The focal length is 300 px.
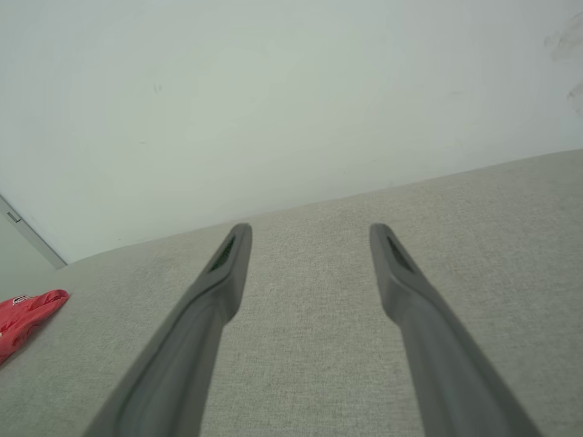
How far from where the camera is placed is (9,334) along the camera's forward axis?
41.8cm

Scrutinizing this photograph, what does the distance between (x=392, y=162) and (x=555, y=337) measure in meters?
0.460

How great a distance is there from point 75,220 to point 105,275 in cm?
45.0

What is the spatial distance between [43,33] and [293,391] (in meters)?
0.804

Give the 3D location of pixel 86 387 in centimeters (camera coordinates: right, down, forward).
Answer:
(-21.8, 18.0, 31.7)

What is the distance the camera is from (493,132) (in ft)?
1.776

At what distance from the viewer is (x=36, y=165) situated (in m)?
0.780

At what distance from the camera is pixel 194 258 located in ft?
1.512

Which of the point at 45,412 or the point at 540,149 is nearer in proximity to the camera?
the point at 45,412

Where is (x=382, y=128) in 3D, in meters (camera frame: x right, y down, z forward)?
(0.180, -0.179, 0.575)

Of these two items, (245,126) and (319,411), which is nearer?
(319,411)

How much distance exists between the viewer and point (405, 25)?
47.7cm

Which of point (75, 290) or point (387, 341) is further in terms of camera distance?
point (75, 290)

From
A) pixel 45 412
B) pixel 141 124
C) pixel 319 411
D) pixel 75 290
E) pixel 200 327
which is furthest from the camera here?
pixel 141 124

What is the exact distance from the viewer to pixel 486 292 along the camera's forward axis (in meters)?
0.244

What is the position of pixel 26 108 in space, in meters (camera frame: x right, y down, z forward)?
(-0.621, -0.258, 0.692)

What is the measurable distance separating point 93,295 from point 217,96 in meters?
0.422

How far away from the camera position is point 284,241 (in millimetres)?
414

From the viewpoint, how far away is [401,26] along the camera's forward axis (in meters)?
0.479

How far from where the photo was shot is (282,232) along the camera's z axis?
0.439m

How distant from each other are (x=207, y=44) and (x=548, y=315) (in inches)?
24.83

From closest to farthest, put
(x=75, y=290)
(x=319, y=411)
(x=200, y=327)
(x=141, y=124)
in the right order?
1. (x=200, y=327)
2. (x=319, y=411)
3. (x=75, y=290)
4. (x=141, y=124)

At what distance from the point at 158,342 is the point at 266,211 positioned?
2.181 feet
